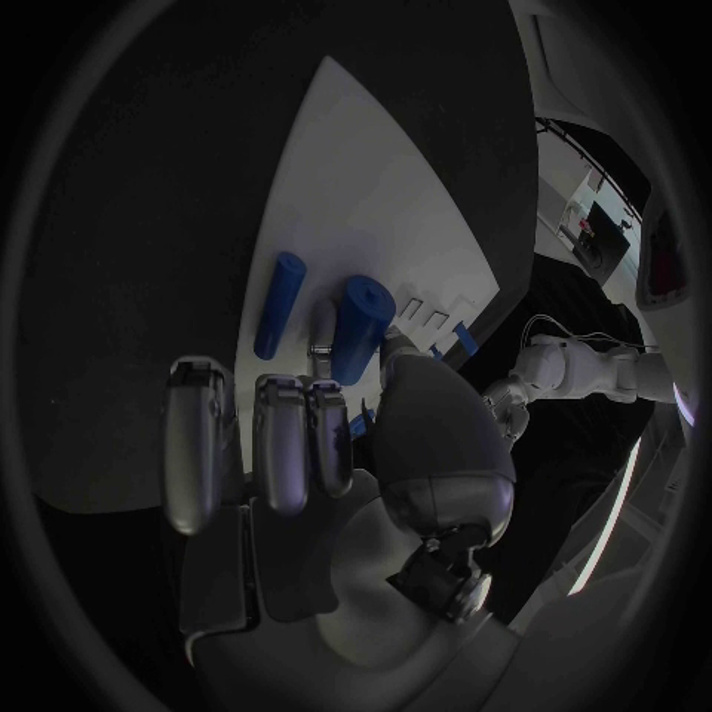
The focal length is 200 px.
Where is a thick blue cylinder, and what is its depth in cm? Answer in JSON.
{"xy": [289, 270], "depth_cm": 8.3}
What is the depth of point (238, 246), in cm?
7.7
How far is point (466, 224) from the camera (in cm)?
13.8
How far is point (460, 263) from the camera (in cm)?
17.3
